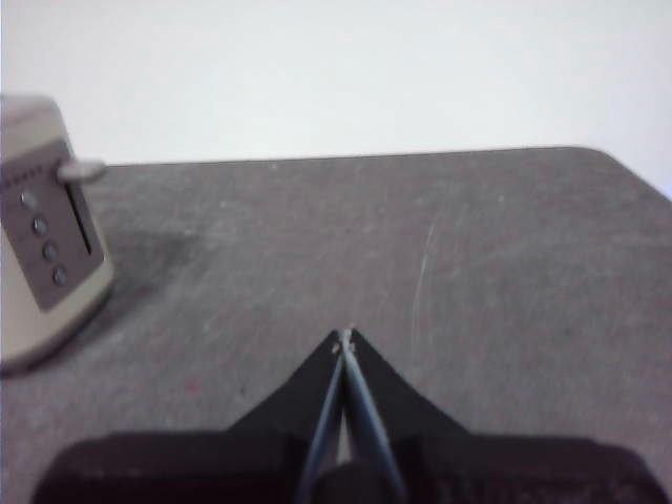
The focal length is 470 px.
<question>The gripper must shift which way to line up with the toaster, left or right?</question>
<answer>That's left.</answer>
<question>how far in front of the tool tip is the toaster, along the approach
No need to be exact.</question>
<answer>Something like 22 cm.</answer>
